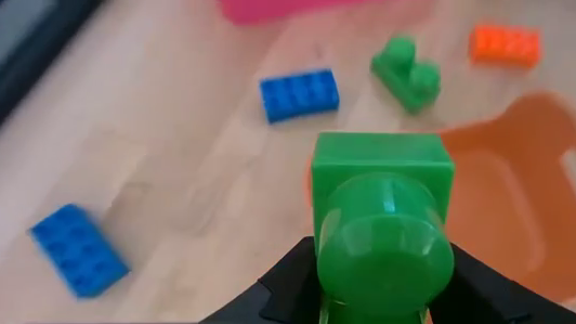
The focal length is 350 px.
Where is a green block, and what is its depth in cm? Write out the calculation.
Position in the image: (409, 78)
Opposite edges: (383, 50), (434, 100)
Apparent size = √((434 − 383)² + (100 − 50)²) = 71 px
True size ≈ 6.1 cm
Depth = focal length × true size / apparent size = 350 × 6.1 / 71 = 30.1 cm
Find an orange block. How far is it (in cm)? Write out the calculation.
Position in the image: (504, 46)
Opposite edges: (470, 42), (540, 49)
Apparent size = √((540 − 470)² + (49 − 42)²) = 70 px
True size ≈ 6.4 cm
Depth = focal length × true size / apparent size = 350 × 6.4 / 70 = 32.0 cm
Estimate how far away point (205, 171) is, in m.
0.281
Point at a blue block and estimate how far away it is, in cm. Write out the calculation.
Position in the image: (90, 266)
Opposite edges: (51, 214), (106, 288)
Apparent size = √((106 − 51)² + (288 − 214)²) = 92 px
True size ≈ 6.4 cm
Depth = focal length × true size / apparent size = 350 × 6.4 / 92 = 24.3 cm
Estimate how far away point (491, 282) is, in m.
0.074
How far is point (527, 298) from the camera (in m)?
0.067
